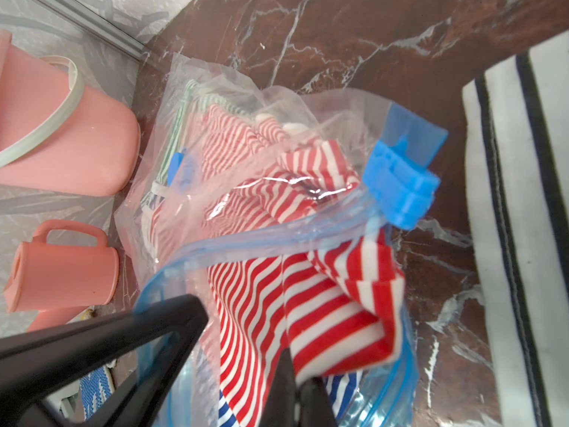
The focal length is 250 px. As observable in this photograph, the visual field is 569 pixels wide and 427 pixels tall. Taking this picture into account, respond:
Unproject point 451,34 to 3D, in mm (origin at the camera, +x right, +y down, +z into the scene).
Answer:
(107, -106, 157)

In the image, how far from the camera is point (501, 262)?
11.1 cm

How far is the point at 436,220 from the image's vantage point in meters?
0.15

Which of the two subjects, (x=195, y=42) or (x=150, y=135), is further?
(x=150, y=135)

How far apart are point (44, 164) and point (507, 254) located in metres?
0.52

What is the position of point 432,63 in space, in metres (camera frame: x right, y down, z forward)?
(0.097, -0.091, 0.161)

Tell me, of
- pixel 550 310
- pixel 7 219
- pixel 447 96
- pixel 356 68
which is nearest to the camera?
pixel 550 310

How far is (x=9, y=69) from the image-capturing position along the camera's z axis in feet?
1.10

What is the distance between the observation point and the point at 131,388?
112 millimetres

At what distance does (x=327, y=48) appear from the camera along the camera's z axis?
0.22m

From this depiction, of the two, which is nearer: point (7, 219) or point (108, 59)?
point (7, 219)

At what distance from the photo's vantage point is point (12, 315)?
1.548 ft

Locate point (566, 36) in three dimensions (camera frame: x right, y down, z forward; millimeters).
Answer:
(122, -71, 104)

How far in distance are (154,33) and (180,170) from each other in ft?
1.43

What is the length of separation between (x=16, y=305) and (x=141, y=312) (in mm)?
402

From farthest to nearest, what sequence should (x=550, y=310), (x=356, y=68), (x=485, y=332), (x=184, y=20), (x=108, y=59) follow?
(x=108, y=59), (x=184, y=20), (x=356, y=68), (x=485, y=332), (x=550, y=310)

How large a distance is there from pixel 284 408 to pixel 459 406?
0.386 ft

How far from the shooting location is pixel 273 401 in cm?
6.9

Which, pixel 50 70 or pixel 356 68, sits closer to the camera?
pixel 356 68

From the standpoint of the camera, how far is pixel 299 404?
0.07 metres

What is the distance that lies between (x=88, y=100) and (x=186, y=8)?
21.4 cm

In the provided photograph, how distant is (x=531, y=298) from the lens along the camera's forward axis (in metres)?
0.10

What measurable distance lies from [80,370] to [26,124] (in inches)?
15.76
